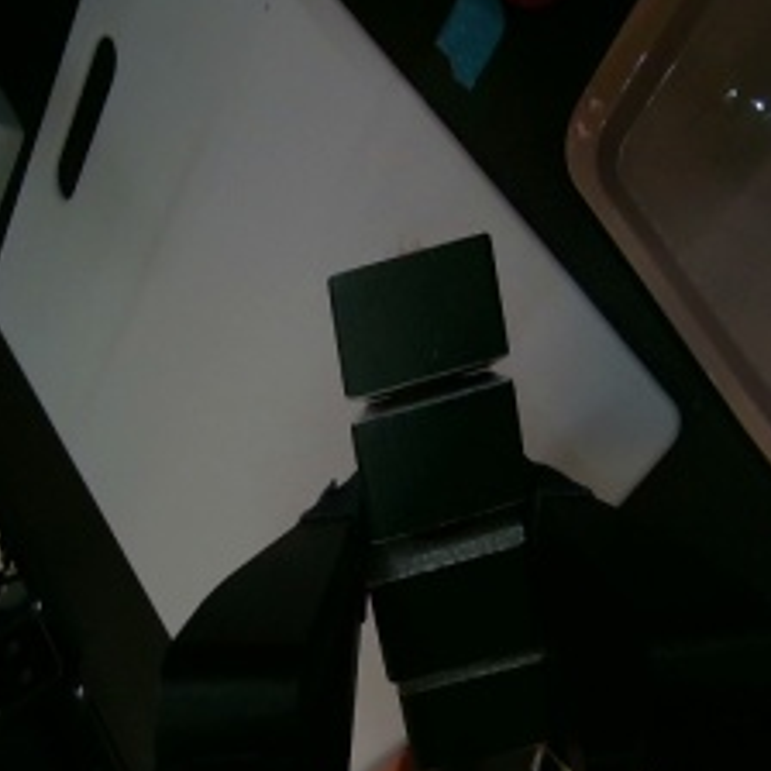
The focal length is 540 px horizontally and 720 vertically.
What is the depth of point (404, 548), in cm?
10.8
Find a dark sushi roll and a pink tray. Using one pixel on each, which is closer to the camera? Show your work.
Dark sushi roll: at (425, 321), depth: about 10.5 cm
Pink tray: at (748, 194), depth: about 19.3 cm
Comparison: 10.5 < 19.3
Answer: dark sushi roll
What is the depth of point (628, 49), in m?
0.20
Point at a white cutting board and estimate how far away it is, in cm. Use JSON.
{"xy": [215, 297], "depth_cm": 30.2}
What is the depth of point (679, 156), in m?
0.20
